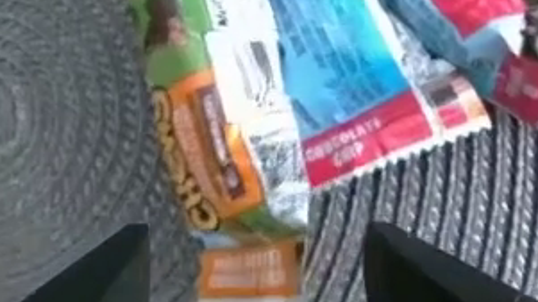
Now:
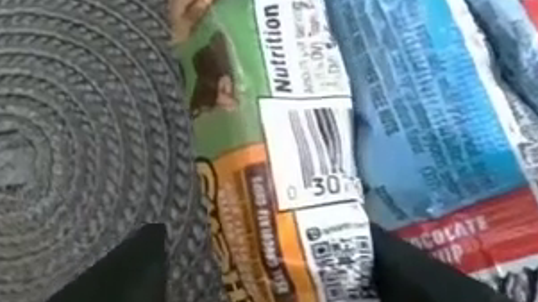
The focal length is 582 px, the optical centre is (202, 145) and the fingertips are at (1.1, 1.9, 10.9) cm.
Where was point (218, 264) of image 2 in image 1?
[171, 180]
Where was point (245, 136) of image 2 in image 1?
[195, 64]
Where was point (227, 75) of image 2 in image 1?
[176, 16]
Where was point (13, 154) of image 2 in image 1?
out of view
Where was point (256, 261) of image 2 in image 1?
[210, 164]
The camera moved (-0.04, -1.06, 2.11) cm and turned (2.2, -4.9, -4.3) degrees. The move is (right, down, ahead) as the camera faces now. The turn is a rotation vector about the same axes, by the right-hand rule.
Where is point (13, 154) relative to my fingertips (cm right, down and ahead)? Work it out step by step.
Match in image 1: out of view, so can't triangulate
Estimated depth ~ 13.7 cm
Right of the camera = (x - centre x) * depth / focal length = (13 - 202) * 13.7 / 582 = -4.4 cm
Down from the camera = (y - centre y) * depth / focal length = (154 - 145) * 13.7 / 582 = 0.2 cm
Offset = (right, down, depth) - fingertips = (-4.4, 0.2, 13.7) - (1.1, 1.9, 10.9) = (-5.5, -1.7, 2.8) cm
Between the fingers? no
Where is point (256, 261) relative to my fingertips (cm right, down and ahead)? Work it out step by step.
Match in image 1: (210, 164)
Lens distortion: small
With the camera's turn undone = (210, 164) rotated by (-2.2, 4.9, 4.3) degrees = (258, 189)
Shift in y = 189 - 261 = -72 px
Pixels from centre = 189 - 145 = 44 px
Depth = (focal length * move down - pixels from centre * move ahead) / shift = (582 * (-1.06) - 44 * 2.11) / (-72) = (-616.92 - 92.84) / (-72) = -709.76 / (-72) = 9.9 cm
Right of the camera = (x - centre x) * depth / focal length = (256 - 202) * 9.9 / 582 = 0.9 cm
Down from the camera = (y - centre y) * depth / focal length = (261 - 145) * 9.9 / 582 = 2.0 cm
Offset = (right, down, depth) - fingertips = (0.9, 2.0, 9.9) - (1.1, 1.9, 10.9) = (-0.2, 0.1, -1.0) cm
Between the fingers? yes
